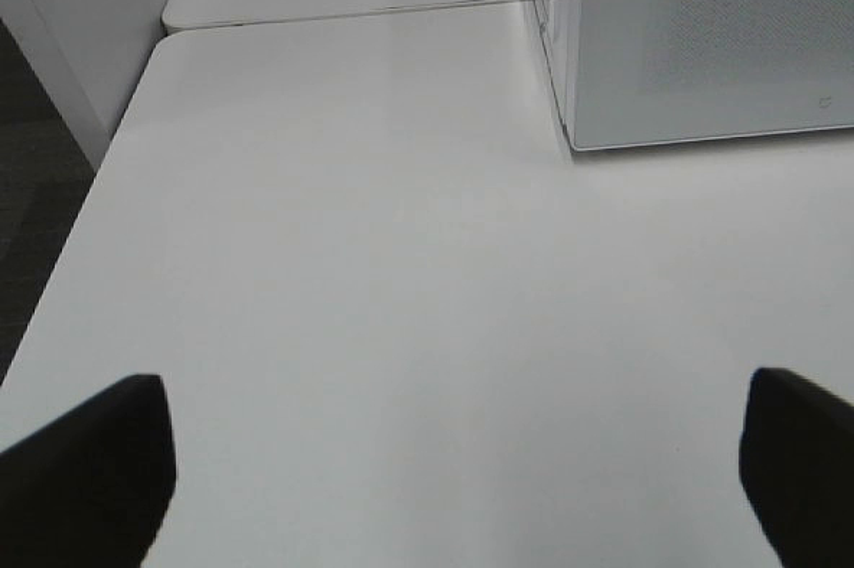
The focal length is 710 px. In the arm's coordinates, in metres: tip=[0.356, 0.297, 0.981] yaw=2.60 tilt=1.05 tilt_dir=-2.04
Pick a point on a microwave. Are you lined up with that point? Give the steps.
Microwave: pixel (687, 30)
Going straight down, the gripper lands: below the image
Error right in the image ≈ 0.128 m
Error up in the image ≈ 0.333 m
Image right, in the arm's axes = (cos(yaw), sin(yaw)) = (cos(2.60), sin(2.60)) = (-0.857, 0.516)
Image up, in the arm's axes = (-sin(yaw), cos(yaw)) = (-0.516, -0.857)
Move = error right * image right + error up * image up = 0.128 * (-0.857, 0.516) + 0.333 * (-0.516, -0.857) = (-0.282, -0.219) m
Target = tip + move = (0.356, 0.297) + (-0.282, -0.219) = (0.074, 0.078) m
Length of the move = sqrt((-0.282)^2 + (-0.219)^2) = 0.357 m
Lined up (within 0.02 m)? 0.357 >= 0.02, so no
